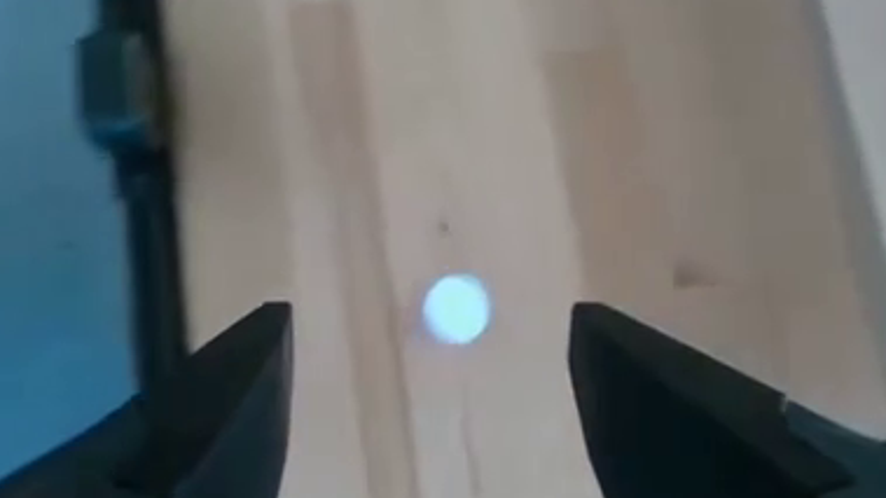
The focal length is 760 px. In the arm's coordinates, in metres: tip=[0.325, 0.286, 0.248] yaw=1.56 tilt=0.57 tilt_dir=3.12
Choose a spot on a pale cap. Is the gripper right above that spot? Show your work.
Pale cap: at (454, 309)
Where the gripper would land: (393, 357)
Offset right in the picture ≈ 0.023 m
Offset up in the picture ≈ 0.018 m
Picture right, in the arm's axes = (cos(yaw), sin(yaw)) = (cos(1.56), sin(1.56)) = (0.011, 1.000)
Picture up, in the arm's axes = (-sin(yaw), cos(yaw)) = (-1.000, 0.011)
Move = offset right × picture right + offset up × picture up = 0.023 × (0.011, 1.000) + 0.018 × (-1.000, 0.011) = (-0.018, 0.023) m
New position = tip + move = (0.325, 0.286) + (-0.018, 0.023) = (0.307, 0.309) m
Distance to move = √((-0.018)² + 0.023²) = 0.029 m
Lined up (within 0.02 m)? 0.029 ≥ 0.02, so no
